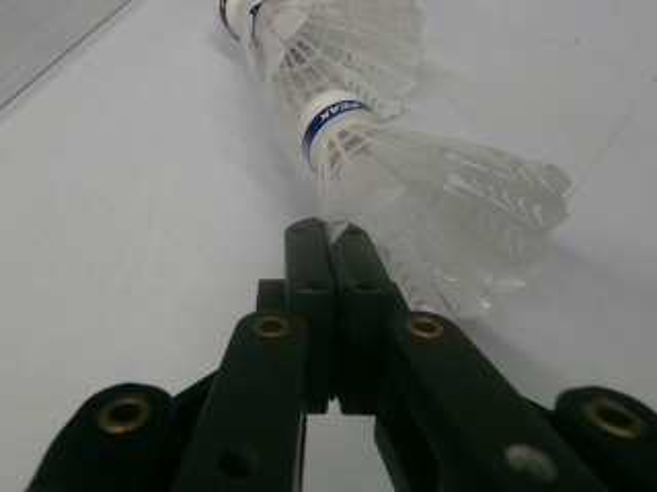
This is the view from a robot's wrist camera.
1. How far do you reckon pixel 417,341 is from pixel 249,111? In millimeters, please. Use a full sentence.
The straight-line distance between pixel 417,341 and pixel 249,111 is 155 millimeters.
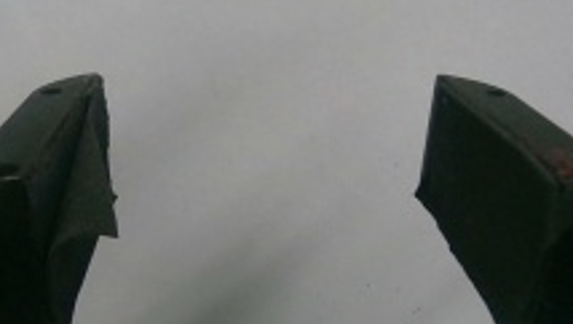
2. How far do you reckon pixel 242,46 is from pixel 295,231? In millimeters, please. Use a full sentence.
The straight-line distance between pixel 242,46 and pixel 295,231 is 56 millimeters.
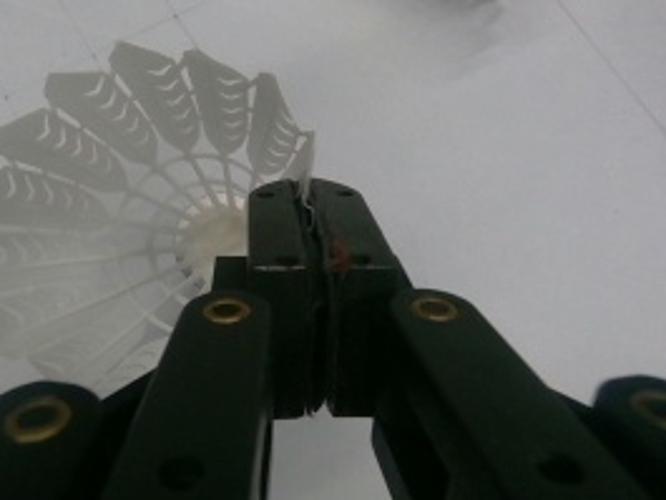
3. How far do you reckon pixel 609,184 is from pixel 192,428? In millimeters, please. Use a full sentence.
The straight-line distance between pixel 609,184 and pixel 192,428 is 175 millimeters.
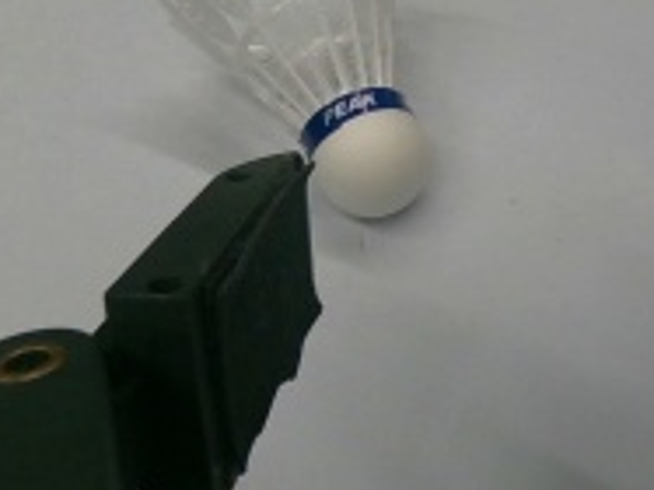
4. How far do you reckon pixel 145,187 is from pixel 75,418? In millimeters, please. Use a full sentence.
The straight-line distance between pixel 145,187 and pixel 75,418 is 139 millimeters.
